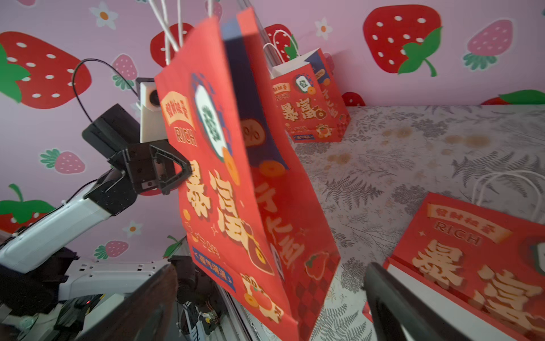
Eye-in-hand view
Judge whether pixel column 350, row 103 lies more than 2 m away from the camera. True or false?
false
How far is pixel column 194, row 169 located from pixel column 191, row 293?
0.447 m
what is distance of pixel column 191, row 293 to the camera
0.508 m
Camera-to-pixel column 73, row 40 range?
0.526 m
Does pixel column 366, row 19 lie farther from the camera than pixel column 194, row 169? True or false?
true
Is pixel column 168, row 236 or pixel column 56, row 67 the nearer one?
pixel column 56, row 67
